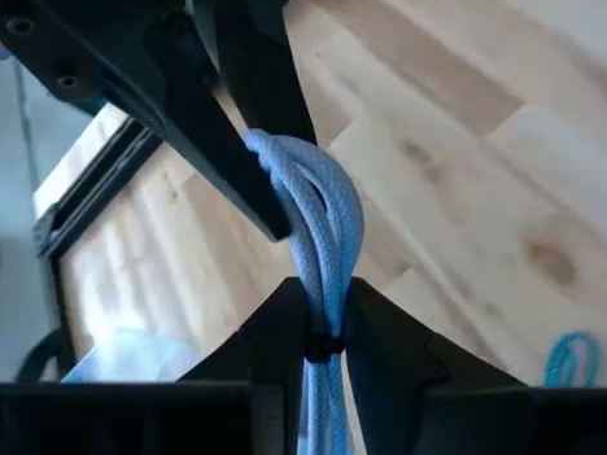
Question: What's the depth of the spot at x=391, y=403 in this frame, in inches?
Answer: Around 2.9 inches.

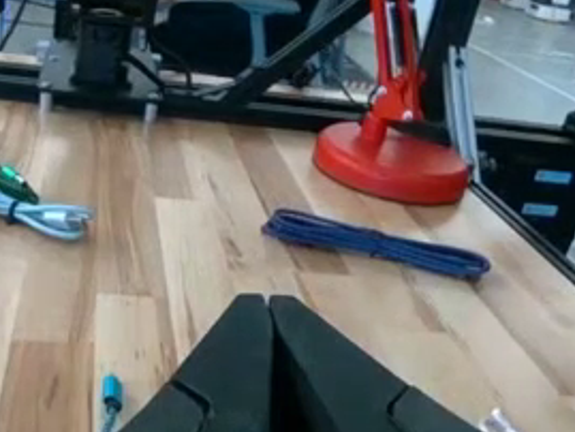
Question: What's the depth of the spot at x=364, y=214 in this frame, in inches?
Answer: Around 23.5 inches.

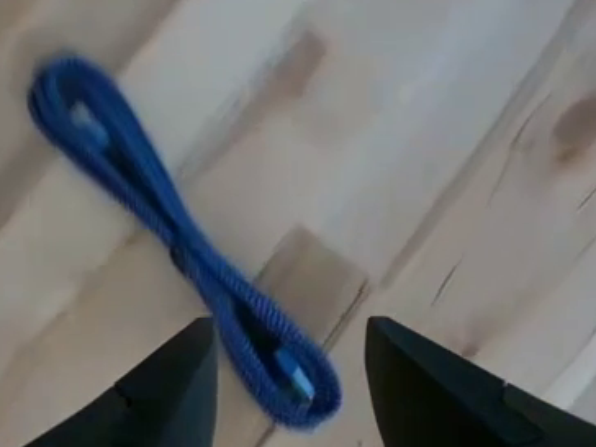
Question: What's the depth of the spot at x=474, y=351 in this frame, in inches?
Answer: Around 8.4 inches.

